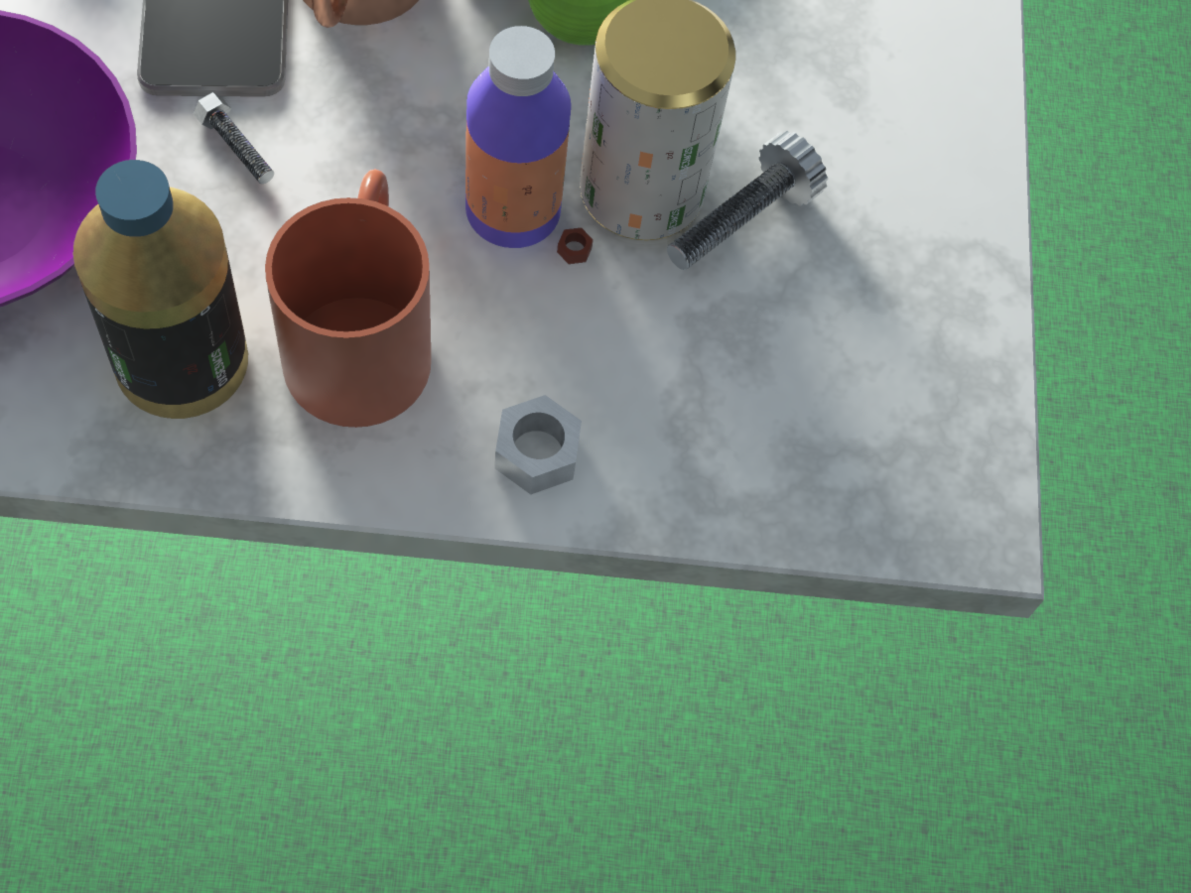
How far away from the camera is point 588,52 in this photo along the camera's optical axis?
3.196 ft

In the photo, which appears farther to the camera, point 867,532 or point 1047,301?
point 1047,301

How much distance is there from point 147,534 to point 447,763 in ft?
1.234

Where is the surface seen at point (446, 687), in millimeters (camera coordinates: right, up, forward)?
(-143, -231, 1703)

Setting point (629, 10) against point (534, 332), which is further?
point (534, 332)

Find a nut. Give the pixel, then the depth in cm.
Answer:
(541,421), 86.3 cm

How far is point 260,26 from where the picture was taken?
3.135ft

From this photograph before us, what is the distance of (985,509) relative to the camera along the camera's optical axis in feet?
2.860

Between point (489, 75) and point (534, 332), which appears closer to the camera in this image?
point (489, 75)

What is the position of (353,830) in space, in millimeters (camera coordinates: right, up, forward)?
(-223, -354, 1637)

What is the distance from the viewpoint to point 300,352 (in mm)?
811

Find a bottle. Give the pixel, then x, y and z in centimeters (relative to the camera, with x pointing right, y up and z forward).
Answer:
(516,141), at (-3.7, 14.3, 83.4)

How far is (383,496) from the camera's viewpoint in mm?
851

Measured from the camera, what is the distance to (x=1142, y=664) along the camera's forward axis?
176.6 centimetres

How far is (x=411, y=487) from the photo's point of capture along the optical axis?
2.803ft

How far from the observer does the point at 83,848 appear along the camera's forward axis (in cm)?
161.3

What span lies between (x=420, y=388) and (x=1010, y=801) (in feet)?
3.358

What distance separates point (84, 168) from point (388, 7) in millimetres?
186

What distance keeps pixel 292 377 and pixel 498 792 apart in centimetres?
89.2
